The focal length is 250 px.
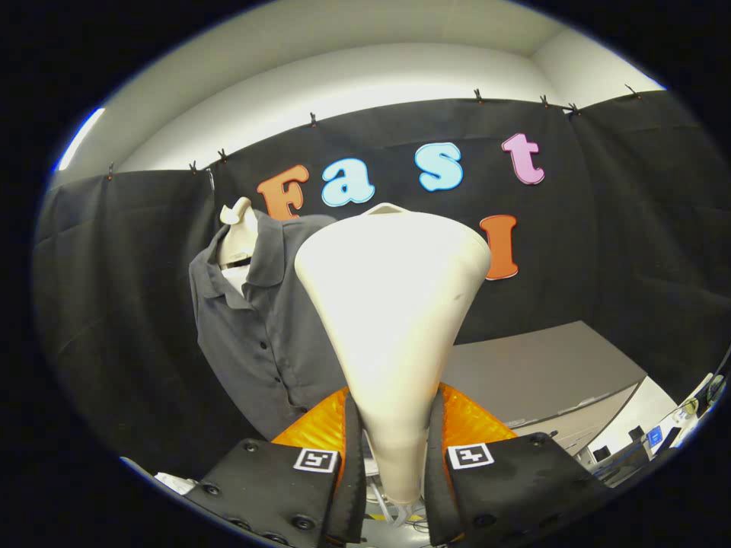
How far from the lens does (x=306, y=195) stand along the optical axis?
1.10m

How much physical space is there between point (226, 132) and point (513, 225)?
1715 mm

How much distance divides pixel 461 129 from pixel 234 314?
45.85 inches

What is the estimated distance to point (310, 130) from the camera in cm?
100.5

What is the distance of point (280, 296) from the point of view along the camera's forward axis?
45.0 cm

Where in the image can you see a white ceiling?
(367, 23)

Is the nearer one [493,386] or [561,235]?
[493,386]

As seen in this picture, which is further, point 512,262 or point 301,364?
point 512,262

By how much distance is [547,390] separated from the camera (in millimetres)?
391

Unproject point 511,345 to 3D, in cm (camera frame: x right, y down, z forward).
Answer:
(43.0, 24.5, 62.3)

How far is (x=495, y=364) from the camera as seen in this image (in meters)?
0.56

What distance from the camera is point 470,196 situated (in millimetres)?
968

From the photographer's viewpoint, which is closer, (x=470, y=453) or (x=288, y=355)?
(x=470, y=453)

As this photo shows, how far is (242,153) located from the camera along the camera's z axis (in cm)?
108.6

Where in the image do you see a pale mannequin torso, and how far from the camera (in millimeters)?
[237, 237], 513 millimeters

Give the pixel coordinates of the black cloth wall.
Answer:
(646, 227)

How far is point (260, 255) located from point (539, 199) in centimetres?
114.2

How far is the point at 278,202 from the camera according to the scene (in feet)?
3.67

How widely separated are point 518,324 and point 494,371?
0.72 m

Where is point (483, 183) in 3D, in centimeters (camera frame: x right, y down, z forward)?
(50.0, -46.2, 93.9)

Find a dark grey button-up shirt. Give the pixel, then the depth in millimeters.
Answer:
[256,328], 475 millimeters
